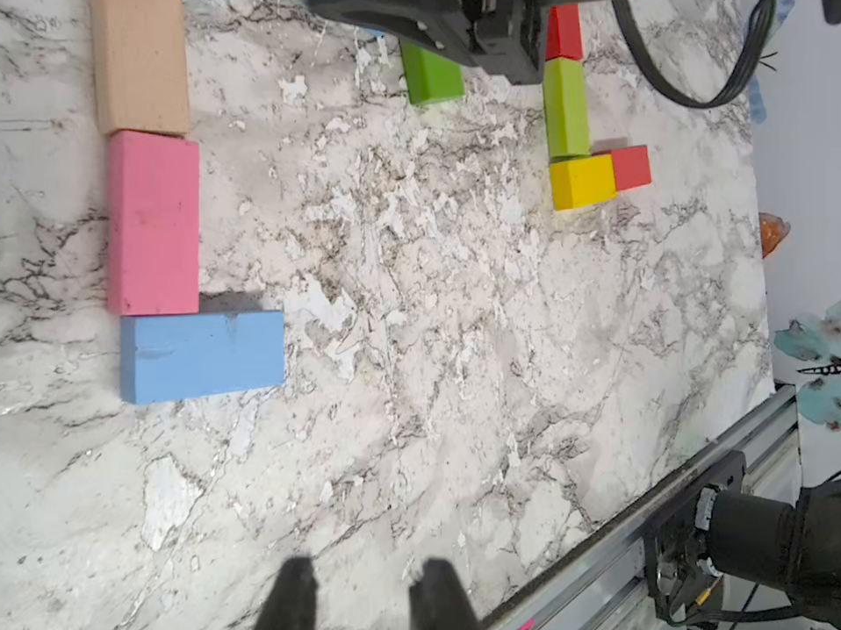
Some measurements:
The pink block at (151, 165) has a width of 3.0 cm.
Checking the green block at (566, 77) against the pink block at (151, 165), the farther from the camera turns out to be the green block.
The real-world distance between the green block at (566, 77) and the pink block at (151, 165) is approximately 29.2 cm.
